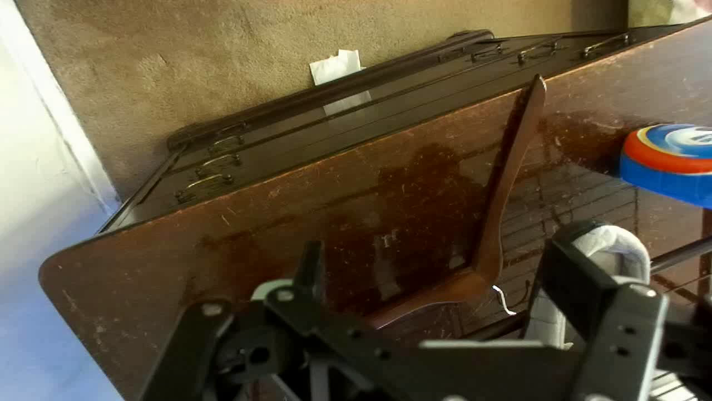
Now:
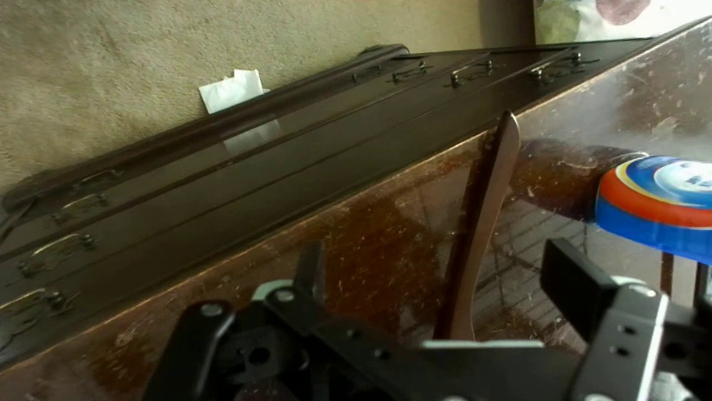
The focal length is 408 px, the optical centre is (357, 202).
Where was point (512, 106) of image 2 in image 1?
[547, 73]
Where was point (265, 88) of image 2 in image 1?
[362, 66]
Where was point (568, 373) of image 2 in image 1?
on the gripper
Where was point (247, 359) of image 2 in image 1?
on the gripper
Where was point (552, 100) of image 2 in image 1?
[580, 69]
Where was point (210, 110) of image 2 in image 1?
[316, 82]
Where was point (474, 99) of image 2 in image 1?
[528, 72]
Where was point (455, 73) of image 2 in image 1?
[522, 53]
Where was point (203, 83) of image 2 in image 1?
[313, 60]
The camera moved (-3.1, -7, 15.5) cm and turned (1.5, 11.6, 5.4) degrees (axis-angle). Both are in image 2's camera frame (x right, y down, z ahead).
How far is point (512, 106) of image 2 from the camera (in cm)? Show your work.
In image 1: (547, 73)
Lens distortion: small
Without the rotation = (547, 73) rotated by (-1.5, -11.6, -5.4) degrees = (442, 80)
Disparity in x = 442 - 512 = -70 px
Pixels from centre = 442 - 357 = 85 px
Depth = (focal length × move right - pixels from centre × move ahead) / disparity = (408 × (-3.1) - 85 × 15.5) / (-70) = (-1264.8 - 1317.5) / (-70) = -2582.3 / (-70) = 36.9 cm
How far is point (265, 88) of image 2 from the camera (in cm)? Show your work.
In image 1: (362, 66)
Lens distortion: small
Without the rotation = (362, 66) rotated by (-1.5, -11.6, -5.4) degrees = (266, 79)
Disparity in y = 79 - 88 = -9 px, too small to triangulate
Depth by eye ≈ 100.8 cm
